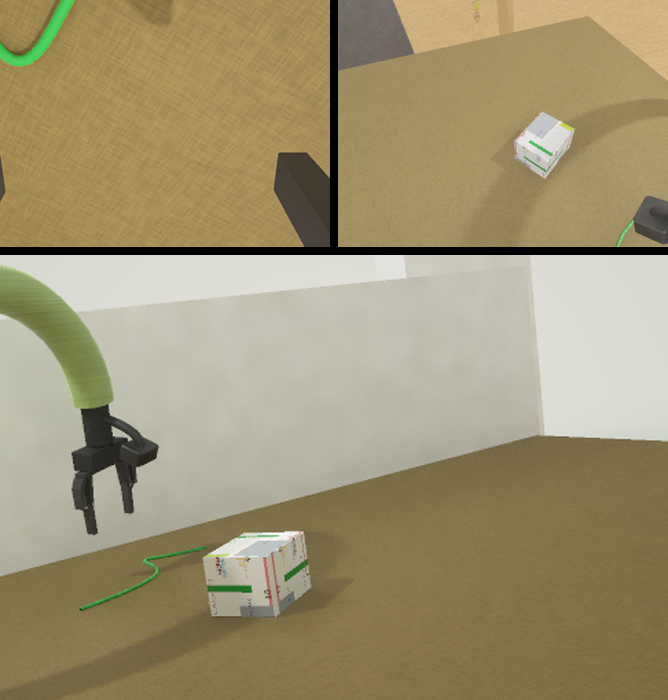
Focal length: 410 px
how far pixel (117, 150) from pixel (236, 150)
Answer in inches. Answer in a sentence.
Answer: distance from pixel (117, 150) to pixel (236, 150) is roughly 2.5 inches
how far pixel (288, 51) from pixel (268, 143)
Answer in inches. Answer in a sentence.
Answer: distance from pixel (288, 51) to pixel (268, 143) is roughly 2.0 inches
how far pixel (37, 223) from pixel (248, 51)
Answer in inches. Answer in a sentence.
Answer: distance from pixel (37, 223) to pixel (248, 51) is roughly 6.4 inches
